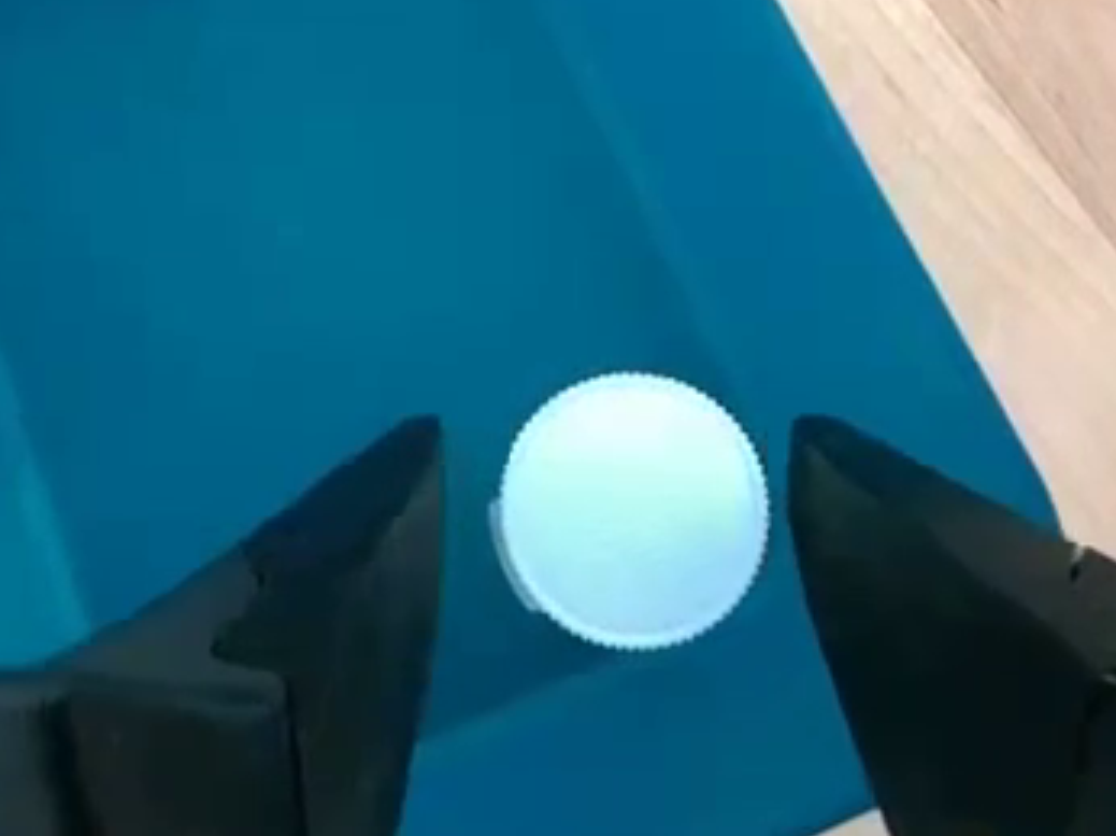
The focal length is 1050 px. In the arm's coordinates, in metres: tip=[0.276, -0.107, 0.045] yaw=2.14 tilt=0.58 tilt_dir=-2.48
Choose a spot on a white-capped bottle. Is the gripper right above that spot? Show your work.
White-capped bottle: pixel (637, 508)
Going straight down, the gripper lands at: (615, 452)
Gap right in the image ~ 0.001 m
Gap up in the image ~ -0.006 m
Image right, in the arm's axes = (cos(yaw), sin(yaw)) = (cos(2.14), sin(2.14)) = (-0.539, 0.842)
Image up, in the arm's axes = (-sin(yaw), cos(yaw)) = (-0.842, -0.539)
Move = gap right * image right + gap up * image up = 0.001 * (-0.539, 0.842) + (-0.006) * (-0.842, -0.539) = (0.005, 0.004) m
Target = tip + move = (0.276, -0.107) + (0.005, 0.004) = (0.281, -0.103) m
Distance to move = sqrt(0.005**2 + 0.004**2) = 0.006 m
Lined up (within 0.02 m)? 0.006 < 0.02, so yes
